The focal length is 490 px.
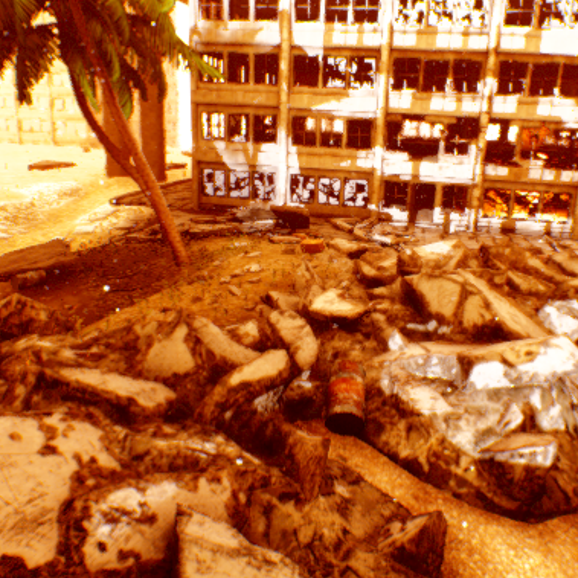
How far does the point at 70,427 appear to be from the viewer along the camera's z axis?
5.52 m

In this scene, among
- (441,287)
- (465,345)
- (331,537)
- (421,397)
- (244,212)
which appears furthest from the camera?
(244,212)

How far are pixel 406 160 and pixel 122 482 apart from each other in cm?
2183

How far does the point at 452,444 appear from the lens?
6.51 meters

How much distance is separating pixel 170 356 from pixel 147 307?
4.80 meters

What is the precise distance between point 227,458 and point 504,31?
22907 mm

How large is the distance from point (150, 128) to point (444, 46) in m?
22.4

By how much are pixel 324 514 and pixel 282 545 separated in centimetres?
55

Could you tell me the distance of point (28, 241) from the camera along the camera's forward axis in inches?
949

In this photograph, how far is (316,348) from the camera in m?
8.11

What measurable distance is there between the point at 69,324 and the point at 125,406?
2.71 meters

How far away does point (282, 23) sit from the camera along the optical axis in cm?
2293

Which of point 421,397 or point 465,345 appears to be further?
point 465,345

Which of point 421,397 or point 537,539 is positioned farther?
point 421,397

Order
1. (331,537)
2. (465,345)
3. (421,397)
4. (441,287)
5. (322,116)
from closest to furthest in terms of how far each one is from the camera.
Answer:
(331,537) → (421,397) → (465,345) → (441,287) → (322,116)

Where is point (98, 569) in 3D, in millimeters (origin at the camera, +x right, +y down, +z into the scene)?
(-1496, 2221, 4417)

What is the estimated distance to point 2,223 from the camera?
26481 mm

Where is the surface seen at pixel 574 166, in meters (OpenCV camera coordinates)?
(16.88, -7.22, 26.54)

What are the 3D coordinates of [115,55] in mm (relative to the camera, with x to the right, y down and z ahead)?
(-5014, -6879, 14182)

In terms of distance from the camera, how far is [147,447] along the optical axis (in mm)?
5761

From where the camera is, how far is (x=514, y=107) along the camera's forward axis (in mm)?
21484

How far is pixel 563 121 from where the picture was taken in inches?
832

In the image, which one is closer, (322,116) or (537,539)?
(537,539)
